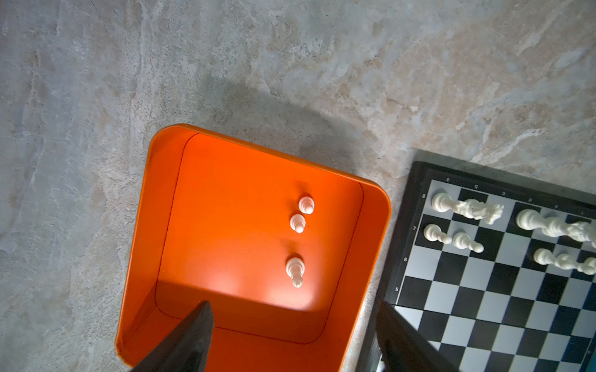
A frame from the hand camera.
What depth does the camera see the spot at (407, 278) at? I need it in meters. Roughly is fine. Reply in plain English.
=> In camera coordinates, the spot at (407, 278) has a depth of 0.22 m.
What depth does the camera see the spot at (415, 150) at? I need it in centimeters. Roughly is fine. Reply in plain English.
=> From the lens, the spot at (415, 150) is about 22 cm away.
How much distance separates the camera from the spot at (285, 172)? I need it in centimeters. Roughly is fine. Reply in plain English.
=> From the viewpoint of this photo, the spot at (285, 172) is 21 cm away.
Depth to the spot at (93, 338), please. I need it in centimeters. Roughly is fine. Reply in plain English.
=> In this image, the depth of the spot at (93, 338) is roughly 22 cm.
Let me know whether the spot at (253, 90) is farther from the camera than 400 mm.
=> no
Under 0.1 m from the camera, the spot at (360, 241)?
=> no
